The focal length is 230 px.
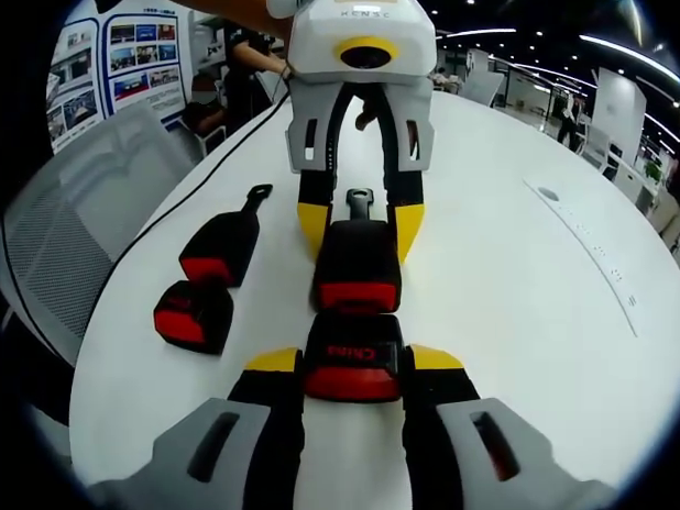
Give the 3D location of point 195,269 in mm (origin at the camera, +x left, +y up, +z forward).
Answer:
(108, -12, 151)

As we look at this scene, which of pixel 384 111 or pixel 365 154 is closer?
pixel 384 111

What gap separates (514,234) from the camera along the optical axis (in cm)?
20.2

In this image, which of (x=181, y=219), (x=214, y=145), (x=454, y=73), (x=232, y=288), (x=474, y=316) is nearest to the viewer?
(x=474, y=316)

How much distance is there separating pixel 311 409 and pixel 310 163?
151mm

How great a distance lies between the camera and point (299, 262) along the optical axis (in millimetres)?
193

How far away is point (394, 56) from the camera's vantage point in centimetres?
8.6

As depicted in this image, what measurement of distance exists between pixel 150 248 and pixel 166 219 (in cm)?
6.2

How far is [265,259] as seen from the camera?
19.7 centimetres

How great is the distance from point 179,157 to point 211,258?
1.267 ft

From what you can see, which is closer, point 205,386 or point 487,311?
point 205,386

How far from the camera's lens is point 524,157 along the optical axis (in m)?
0.376

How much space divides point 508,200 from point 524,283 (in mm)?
149

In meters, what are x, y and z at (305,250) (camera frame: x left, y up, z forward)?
(0.030, 0.004, 0.202)

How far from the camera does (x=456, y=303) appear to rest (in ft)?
0.506

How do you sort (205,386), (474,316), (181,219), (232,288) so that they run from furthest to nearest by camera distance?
(181,219), (232,288), (474,316), (205,386)

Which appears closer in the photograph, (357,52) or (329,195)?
(357,52)

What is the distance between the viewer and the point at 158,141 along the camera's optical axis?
312 millimetres

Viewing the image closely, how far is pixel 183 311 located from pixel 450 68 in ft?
21.088

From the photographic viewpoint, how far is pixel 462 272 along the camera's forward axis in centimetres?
17.4

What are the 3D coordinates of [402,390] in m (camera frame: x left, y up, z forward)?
(-0.030, -0.067, 0.097)

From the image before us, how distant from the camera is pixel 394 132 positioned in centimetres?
13.2

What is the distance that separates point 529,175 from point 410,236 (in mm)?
365
